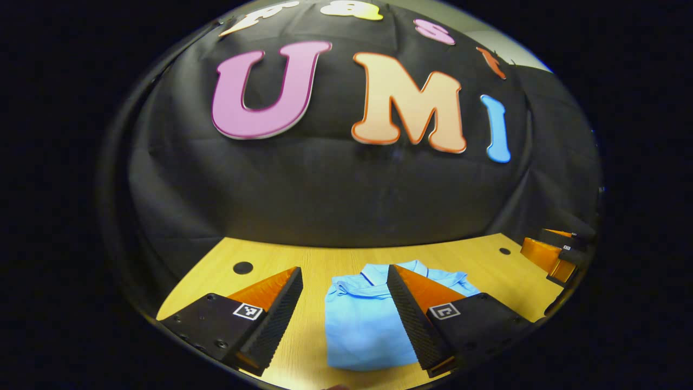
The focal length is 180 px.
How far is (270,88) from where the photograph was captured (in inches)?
11.45

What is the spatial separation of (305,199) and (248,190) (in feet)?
0.468

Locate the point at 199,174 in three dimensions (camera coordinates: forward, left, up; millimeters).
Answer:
(325, 380, 71)

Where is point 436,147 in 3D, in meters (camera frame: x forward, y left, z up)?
(0.378, -0.226, 0.146)

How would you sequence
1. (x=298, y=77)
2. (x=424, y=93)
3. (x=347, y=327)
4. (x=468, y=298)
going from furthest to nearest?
1. (x=424, y=93)
2. (x=298, y=77)
3. (x=347, y=327)
4. (x=468, y=298)

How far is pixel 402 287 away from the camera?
10.0 cm

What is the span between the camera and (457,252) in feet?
1.404

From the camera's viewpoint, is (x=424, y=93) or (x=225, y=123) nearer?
(x=225, y=123)

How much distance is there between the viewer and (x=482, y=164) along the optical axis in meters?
0.406

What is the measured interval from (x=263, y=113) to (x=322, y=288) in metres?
0.442

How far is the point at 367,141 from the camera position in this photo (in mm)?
358

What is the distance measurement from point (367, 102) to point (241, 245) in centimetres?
53.0

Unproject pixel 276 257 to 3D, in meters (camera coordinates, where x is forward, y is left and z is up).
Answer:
(0.394, 0.179, -0.171)

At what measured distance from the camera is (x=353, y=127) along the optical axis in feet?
1.137

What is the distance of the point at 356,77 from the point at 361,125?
14.4cm

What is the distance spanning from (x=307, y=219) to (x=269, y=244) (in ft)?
0.508

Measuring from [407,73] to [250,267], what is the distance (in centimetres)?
67.2

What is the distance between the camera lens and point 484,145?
38.7 cm

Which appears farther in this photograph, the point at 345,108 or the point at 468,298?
the point at 345,108

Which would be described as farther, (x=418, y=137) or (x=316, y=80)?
(x=418, y=137)

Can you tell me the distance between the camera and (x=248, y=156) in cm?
33.7

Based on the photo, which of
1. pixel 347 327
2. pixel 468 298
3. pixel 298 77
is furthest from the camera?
pixel 298 77

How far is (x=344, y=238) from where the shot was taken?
44.3 cm
